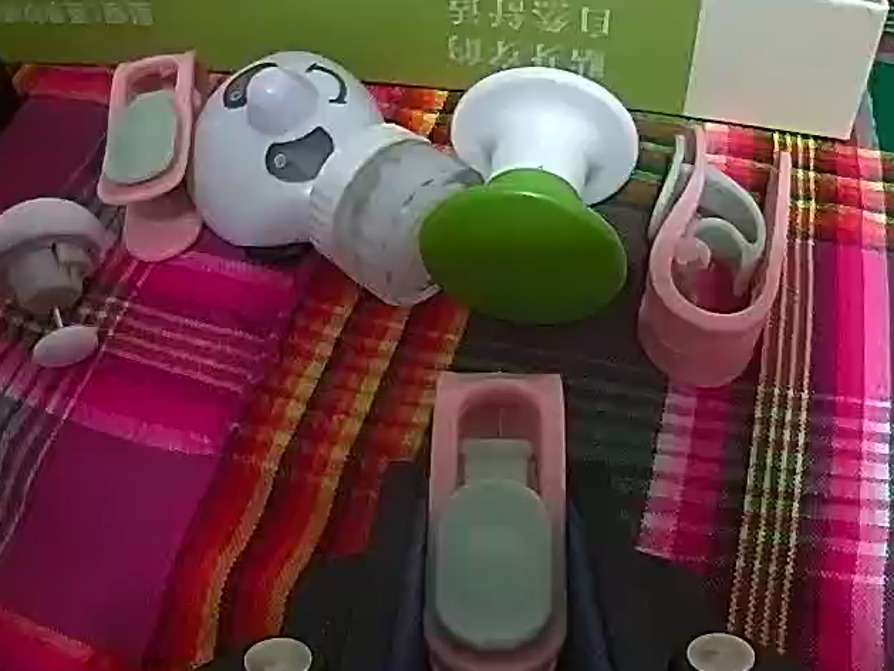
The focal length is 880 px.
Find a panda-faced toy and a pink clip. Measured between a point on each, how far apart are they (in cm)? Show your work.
Panda-faced toy: at (275, 121), depth ≈ 15.9 cm
Pink clip: at (164, 223), depth ≈ 16.4 cm
Gap across the image ≈ 3.0 cm
Depth gap = 16.4 - 15.9 = 0.5 cm
Total distance = √(gap across the image² + depth gap²) = √(3.0² + 0.5²) = 3.0 cm
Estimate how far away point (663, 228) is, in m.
0.143
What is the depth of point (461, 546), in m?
0.105
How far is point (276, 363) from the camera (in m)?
0.149
